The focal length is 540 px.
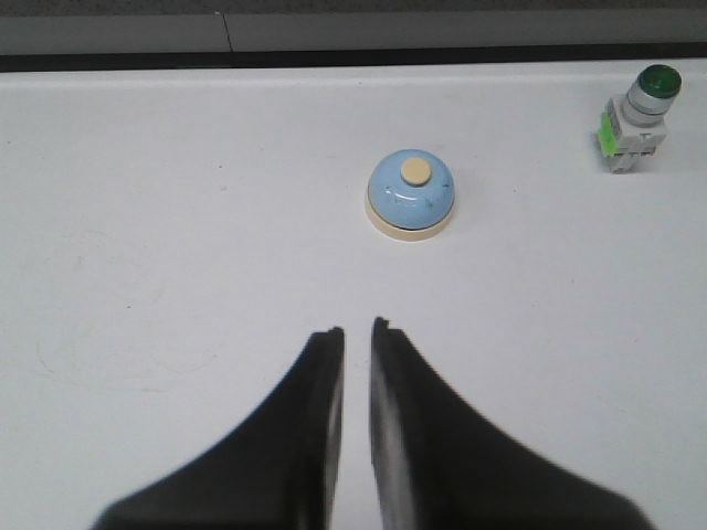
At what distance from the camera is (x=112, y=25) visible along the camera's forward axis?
0.415 m

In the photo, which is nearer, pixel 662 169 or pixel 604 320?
pixel 604 320

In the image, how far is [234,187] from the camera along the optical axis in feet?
1.299

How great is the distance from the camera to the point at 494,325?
0.350 m

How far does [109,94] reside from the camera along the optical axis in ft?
1.421

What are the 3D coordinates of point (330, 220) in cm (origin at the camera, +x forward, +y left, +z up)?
(38.5, 1.7, 1.4)

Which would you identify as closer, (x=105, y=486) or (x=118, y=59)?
(x=105, y=486)

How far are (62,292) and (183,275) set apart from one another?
77mm

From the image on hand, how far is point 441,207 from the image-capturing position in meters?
0.362

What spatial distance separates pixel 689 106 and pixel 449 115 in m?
0.192

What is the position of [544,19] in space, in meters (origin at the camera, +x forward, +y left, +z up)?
(0.423, -0.147, 0.171)

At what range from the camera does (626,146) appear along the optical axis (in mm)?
374

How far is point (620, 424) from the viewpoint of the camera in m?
0.322

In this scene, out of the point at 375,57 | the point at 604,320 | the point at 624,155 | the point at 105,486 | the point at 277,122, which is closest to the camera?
the point at 105,486

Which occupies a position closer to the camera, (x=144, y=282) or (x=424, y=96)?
(x=144, y=282)

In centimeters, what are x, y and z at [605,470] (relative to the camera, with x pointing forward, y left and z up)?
(31.0, -14.3, -13.1)

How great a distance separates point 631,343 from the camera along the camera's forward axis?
0.345m

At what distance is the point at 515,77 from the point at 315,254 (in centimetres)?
22.8

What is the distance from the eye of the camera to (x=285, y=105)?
432 millimetres

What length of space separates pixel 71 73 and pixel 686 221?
0.483 m

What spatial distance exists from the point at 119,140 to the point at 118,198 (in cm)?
5.2

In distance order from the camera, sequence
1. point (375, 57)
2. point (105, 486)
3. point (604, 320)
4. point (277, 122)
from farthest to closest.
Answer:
point (375, 57) → point (277, 122) → point (604, 320) → point (105, 486)

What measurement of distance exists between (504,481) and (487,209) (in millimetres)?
341
